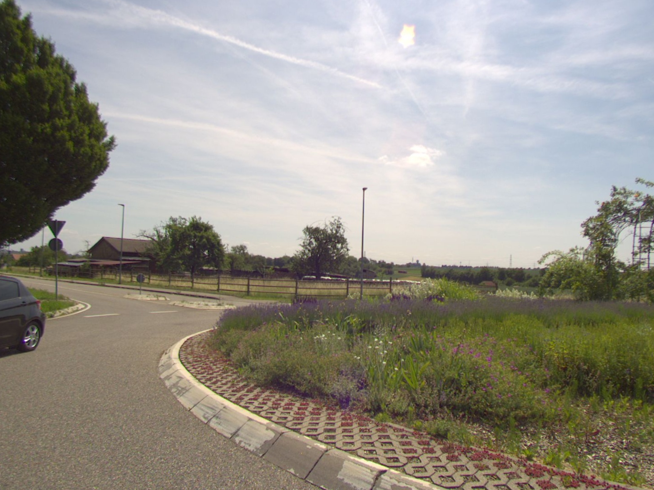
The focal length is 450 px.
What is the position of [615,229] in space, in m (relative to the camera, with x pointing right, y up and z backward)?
(6.89, 0.35, -10.88)

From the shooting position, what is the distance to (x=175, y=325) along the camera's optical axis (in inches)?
575

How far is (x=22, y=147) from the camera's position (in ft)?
50.1

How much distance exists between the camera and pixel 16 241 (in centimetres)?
1739

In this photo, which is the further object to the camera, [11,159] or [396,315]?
[11,159]

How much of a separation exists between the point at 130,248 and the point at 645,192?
76.1 m

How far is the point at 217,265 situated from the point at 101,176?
37695mm

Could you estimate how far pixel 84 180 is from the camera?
58.3ft

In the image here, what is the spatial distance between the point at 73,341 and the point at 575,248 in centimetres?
1203

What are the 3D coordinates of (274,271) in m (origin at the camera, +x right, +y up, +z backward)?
(-7.06, -3.51, -60.13)

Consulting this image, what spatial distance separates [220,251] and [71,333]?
45.2 m

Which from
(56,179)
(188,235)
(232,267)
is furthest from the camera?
(232,267)

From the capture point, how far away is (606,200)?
1182 centimetres

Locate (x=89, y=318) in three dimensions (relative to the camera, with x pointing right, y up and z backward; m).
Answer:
(-8.57, -2.58, -16.27)

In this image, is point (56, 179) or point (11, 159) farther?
point (56, 179)

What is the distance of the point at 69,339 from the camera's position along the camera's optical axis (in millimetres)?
10673

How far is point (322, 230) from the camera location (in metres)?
51.2

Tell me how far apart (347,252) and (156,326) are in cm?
3853

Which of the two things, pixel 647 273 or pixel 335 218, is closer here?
pixel 647 273

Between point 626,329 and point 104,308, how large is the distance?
21.2m

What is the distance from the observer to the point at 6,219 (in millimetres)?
16432

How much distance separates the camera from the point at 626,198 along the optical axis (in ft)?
37.9

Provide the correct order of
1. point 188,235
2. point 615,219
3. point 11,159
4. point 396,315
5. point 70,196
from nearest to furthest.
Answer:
point 396,315
point 615,219
point 11,159
point 70,196
point 188,235
